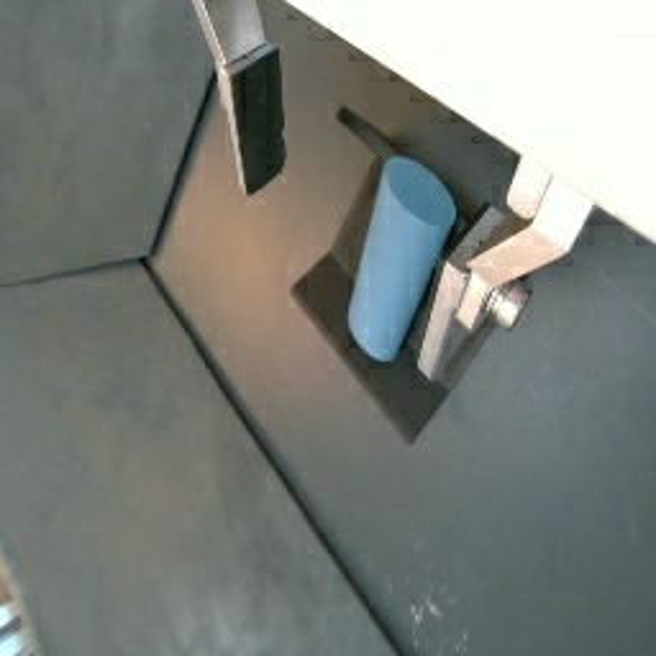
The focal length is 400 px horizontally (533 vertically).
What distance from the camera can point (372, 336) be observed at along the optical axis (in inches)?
10.34

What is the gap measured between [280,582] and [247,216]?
0.24 meters

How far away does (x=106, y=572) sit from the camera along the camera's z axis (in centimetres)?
32.8

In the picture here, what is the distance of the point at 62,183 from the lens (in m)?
0.38

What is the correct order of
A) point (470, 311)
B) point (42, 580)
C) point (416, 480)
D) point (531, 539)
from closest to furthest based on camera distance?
point (470, 311) → point (531, 539) → point (416, 480) → point (42, 580)

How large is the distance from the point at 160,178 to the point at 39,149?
10.7 centimetres

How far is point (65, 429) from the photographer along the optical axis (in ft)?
1.21

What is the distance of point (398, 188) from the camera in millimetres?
202

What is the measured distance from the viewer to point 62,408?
1.233 ft

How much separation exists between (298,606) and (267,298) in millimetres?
193

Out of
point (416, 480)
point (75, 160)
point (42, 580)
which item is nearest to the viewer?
point (416, 480)

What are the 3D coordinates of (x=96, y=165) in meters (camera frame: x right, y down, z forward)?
(-0.215, -0.117, 0.380)

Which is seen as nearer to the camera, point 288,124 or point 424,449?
point 424,449

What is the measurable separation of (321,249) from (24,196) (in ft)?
0.98

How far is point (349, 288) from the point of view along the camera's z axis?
30.2 centimetres

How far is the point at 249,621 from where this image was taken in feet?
1.04

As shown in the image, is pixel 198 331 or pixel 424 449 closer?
pixel 424 449

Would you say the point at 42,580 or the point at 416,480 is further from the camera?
the point at 42,580

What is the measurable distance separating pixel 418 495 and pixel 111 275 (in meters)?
0.35

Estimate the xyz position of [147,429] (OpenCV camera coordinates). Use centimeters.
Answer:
(-16.1, 7.1, 36.9)

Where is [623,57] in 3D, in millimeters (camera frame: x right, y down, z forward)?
(41, -27, 53)

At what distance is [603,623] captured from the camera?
24.6 cm

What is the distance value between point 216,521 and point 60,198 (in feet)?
0.92
